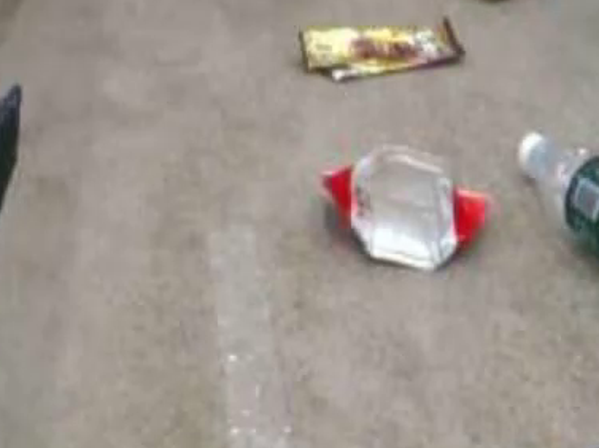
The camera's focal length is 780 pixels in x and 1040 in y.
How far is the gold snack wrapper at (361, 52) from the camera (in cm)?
103.2
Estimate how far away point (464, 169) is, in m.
0.828
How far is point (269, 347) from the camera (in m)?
0.657
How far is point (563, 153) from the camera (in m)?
0.763
